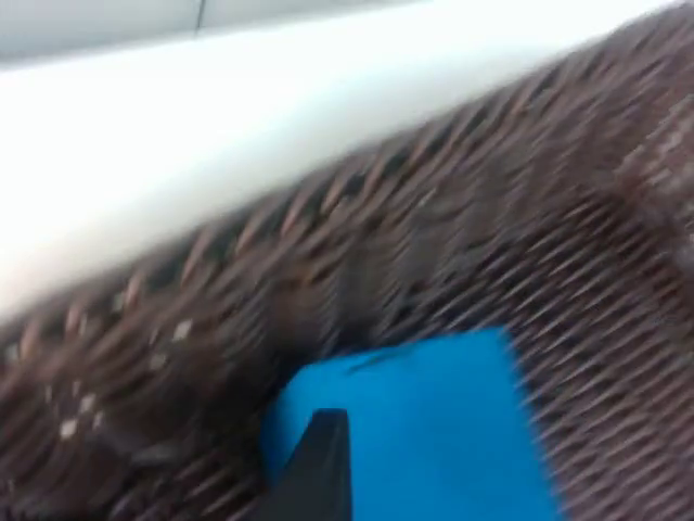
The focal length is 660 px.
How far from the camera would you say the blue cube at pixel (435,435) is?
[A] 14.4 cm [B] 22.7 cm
[A]
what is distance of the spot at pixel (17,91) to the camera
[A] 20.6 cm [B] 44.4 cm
[A]
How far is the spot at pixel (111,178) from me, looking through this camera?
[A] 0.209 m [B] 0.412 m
[A]
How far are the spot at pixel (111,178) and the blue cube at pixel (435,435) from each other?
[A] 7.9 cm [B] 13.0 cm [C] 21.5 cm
[B]
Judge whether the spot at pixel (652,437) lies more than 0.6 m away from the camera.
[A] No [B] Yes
[A]
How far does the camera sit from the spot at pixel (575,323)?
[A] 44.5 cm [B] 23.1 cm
[B]
